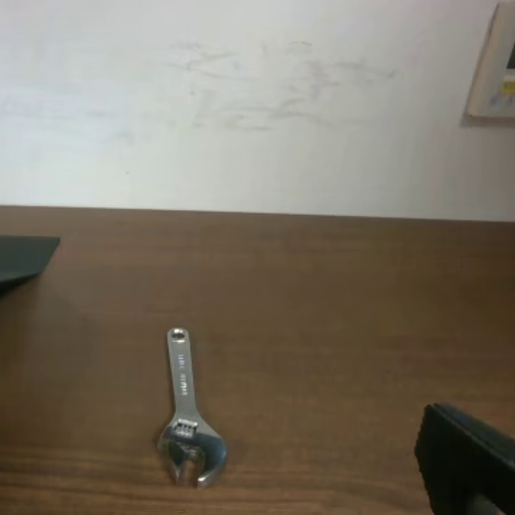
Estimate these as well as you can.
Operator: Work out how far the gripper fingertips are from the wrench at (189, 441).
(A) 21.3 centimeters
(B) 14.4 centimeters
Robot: (A) 21.3 centimeters
